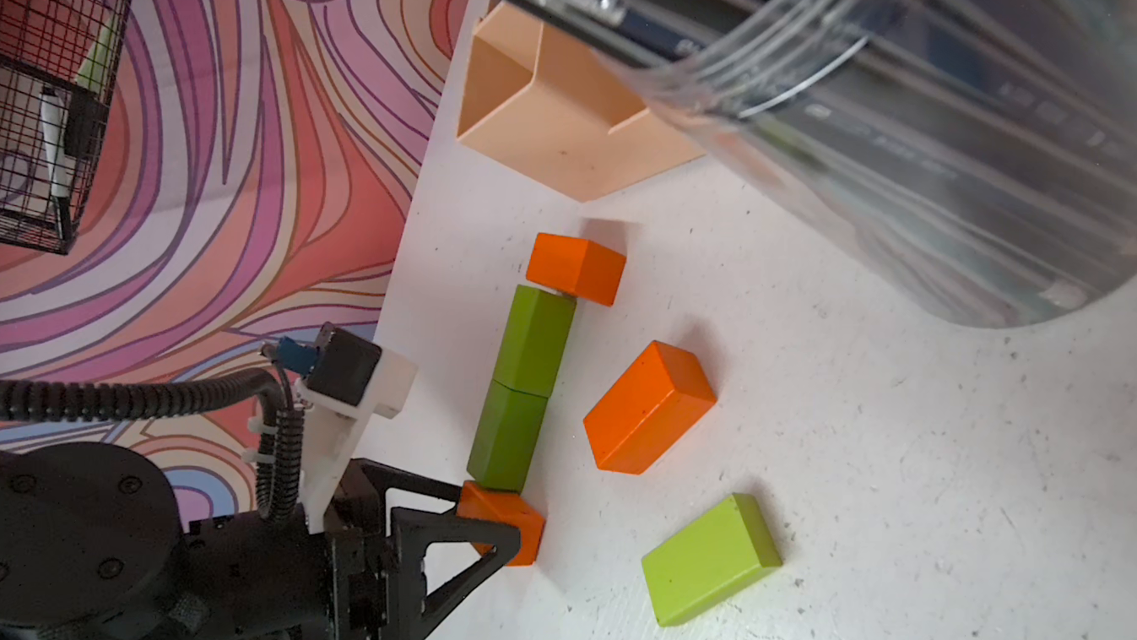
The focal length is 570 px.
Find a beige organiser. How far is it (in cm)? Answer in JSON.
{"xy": [548, 113], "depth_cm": 27.8}
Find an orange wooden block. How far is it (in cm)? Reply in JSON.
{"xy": [503, 507], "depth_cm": 34.3}
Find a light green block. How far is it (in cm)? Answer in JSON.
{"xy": [717, 556], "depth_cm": 23.2}
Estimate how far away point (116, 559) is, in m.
0.190
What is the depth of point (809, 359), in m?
0.234
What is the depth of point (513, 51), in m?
0.331
